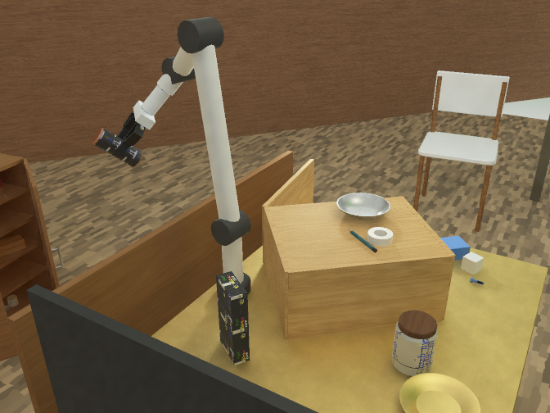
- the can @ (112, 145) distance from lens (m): 1.45
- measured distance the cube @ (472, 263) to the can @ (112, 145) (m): 1.05
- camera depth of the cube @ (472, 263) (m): 1.43
